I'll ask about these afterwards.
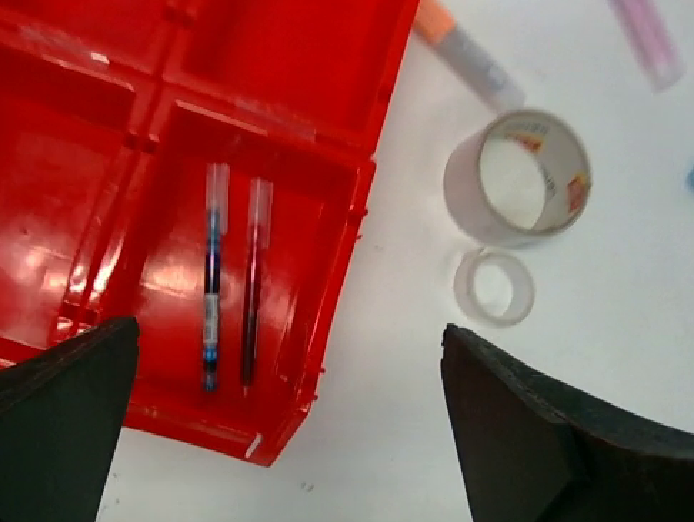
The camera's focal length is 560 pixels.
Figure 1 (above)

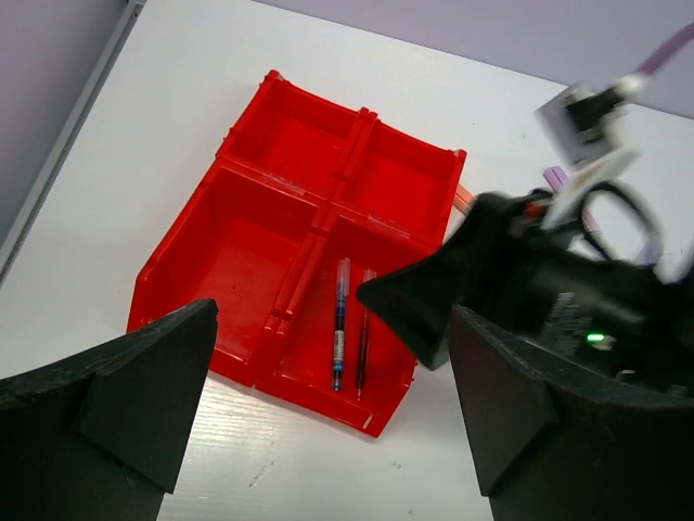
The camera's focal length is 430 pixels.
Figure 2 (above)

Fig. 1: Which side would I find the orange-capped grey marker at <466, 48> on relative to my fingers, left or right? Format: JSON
{"value": "right"}
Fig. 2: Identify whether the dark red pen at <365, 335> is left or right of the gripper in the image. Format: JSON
{"value": "right"}
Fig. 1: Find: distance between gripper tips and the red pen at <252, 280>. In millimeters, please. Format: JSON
{"value_mm": 207}
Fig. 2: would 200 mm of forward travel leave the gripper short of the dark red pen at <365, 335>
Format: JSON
{"value": false}
